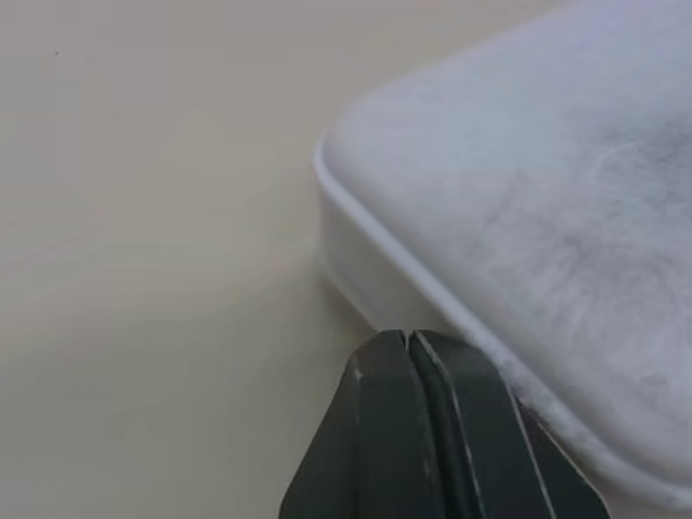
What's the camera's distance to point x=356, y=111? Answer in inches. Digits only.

4.3

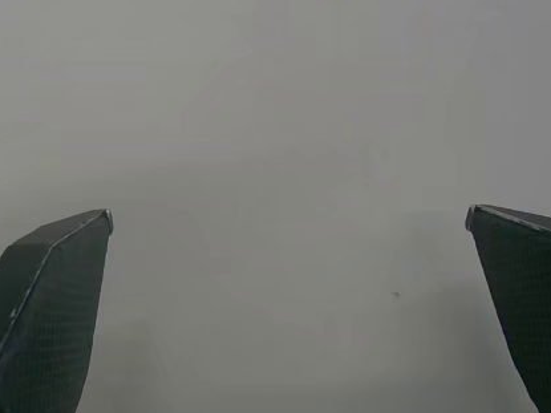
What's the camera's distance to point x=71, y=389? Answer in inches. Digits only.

2.9

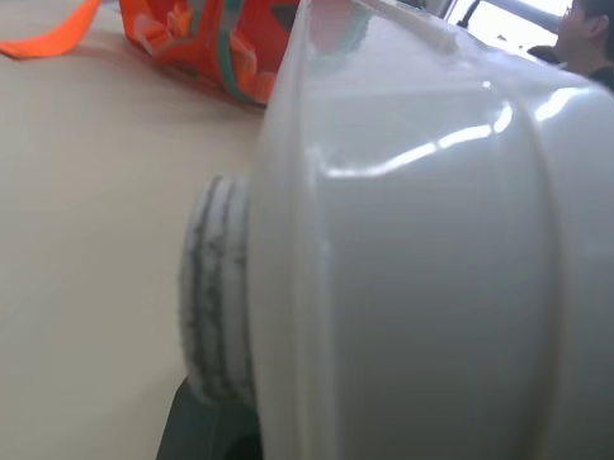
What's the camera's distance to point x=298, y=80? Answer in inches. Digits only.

2.6

